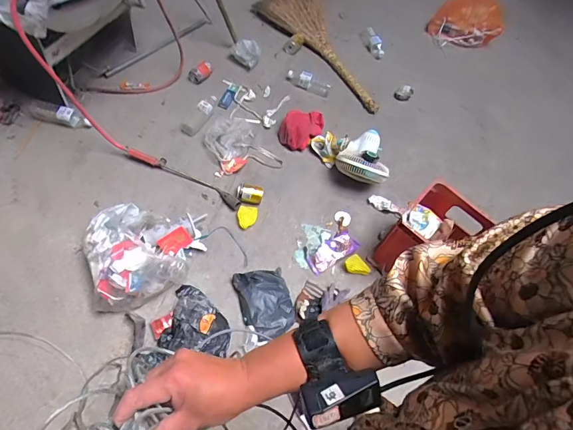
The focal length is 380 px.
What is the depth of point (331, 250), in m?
1.36
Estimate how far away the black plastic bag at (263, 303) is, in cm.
122.2
